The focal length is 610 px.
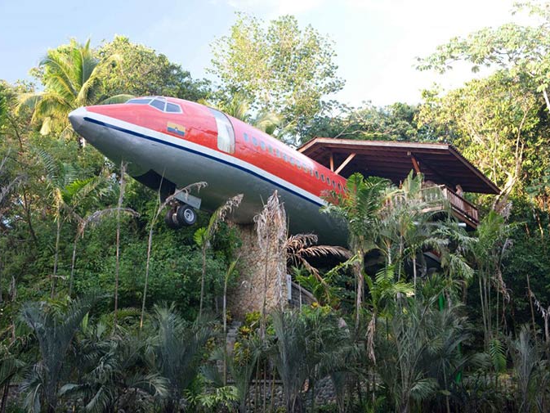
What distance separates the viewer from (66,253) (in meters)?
16.3

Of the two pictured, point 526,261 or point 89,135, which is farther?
point 526,261

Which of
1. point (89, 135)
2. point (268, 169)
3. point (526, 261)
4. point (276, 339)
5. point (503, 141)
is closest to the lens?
point (276, 339)

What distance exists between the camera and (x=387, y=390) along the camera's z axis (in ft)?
39.2

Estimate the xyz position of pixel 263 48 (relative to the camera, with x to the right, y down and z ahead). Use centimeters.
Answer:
(-62, -861, 3345)

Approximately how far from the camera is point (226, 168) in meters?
16.4

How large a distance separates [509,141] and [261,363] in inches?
771

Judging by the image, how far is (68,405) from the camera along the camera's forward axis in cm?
1127

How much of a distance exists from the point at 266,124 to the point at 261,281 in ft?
38.3

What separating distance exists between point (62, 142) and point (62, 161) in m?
1.38

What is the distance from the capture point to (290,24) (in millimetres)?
33712

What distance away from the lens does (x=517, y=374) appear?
478 inches

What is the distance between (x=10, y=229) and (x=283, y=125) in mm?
18117

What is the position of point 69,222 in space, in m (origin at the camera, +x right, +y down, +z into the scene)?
(-5.45, 0.43, 16.32)

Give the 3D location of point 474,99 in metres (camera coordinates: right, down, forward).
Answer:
(8.84, -4.75, 27.07)

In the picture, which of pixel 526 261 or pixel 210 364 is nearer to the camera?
pixel 210 364

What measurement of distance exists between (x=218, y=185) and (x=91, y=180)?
4.30 metres

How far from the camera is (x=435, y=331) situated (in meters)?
11.7

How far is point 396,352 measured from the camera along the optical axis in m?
11.4

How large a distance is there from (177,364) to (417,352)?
4.25 meters

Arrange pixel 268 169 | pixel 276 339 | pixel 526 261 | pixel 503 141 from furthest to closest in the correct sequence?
pixel 503 141 > pixel 526 261 > pixel 268 169 > pixel 276 339

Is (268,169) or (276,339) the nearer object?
(276,339)

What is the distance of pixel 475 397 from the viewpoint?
487 inches
